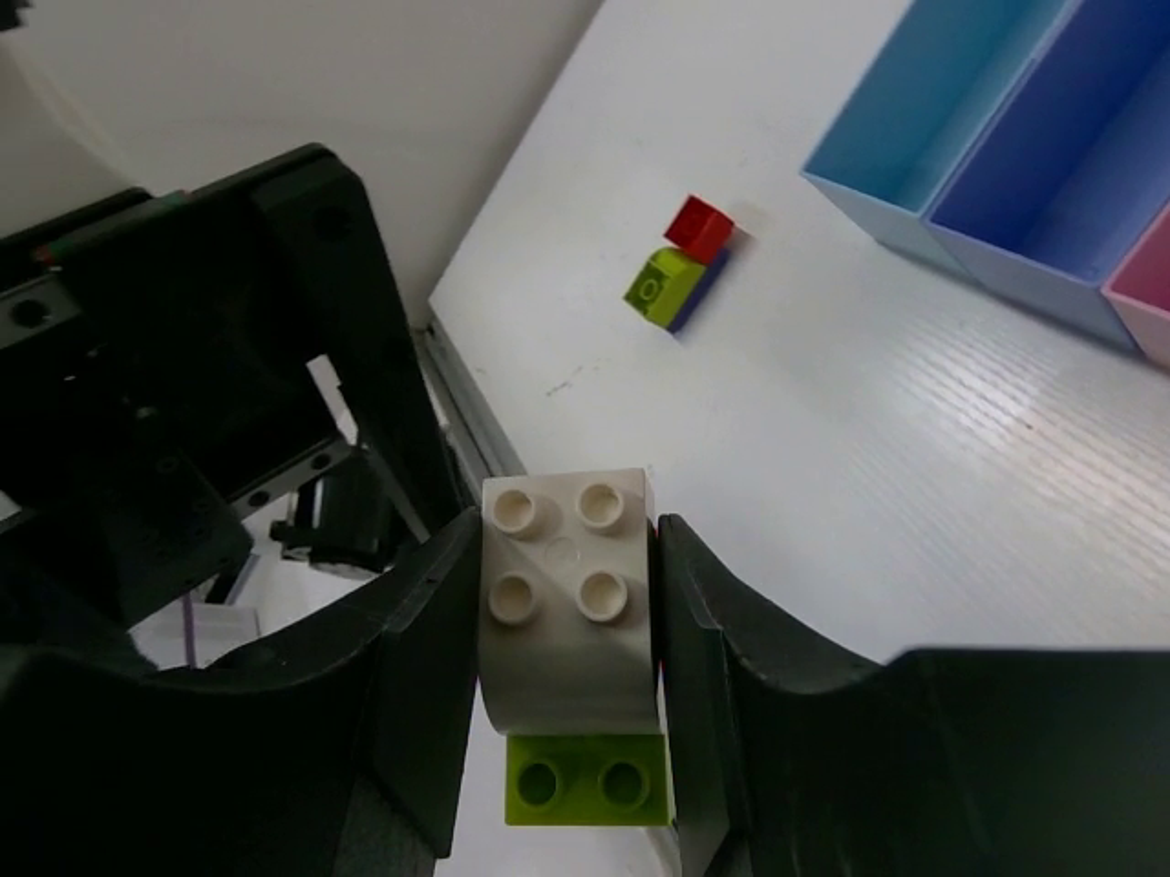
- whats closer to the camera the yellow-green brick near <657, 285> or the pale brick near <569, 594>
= pale brick
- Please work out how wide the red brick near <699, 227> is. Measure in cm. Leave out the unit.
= 3.6
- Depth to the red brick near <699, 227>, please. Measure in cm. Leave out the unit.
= 44.3
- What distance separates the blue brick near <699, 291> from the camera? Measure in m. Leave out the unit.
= 0.470
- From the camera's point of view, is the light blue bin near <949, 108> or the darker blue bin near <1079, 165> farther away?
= light blue bin
